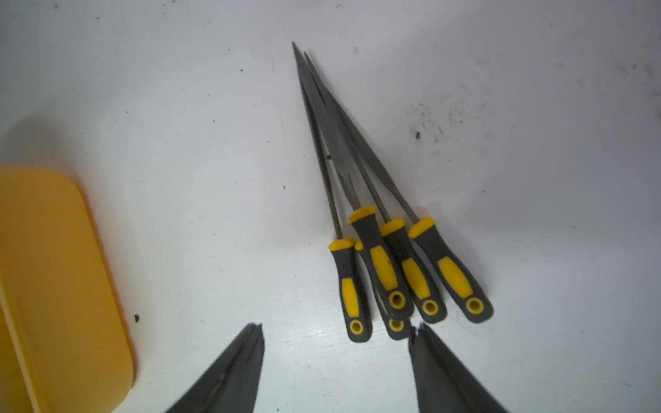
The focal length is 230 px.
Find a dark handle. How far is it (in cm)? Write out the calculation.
Pixel: (458, 278)
Edges: (440, 279), (462, 263)
Apparent size = √((462 − 440)² + (279 − 263)²) = 27 px
Actual size ≈ 1.4 cm
Distance = focal length × actual size ÷ apparent size = 230 × 1.4 ÷ 27 = 11.9 cm
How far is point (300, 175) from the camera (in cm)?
16.1
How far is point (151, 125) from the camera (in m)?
0.192
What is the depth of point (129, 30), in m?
0.191
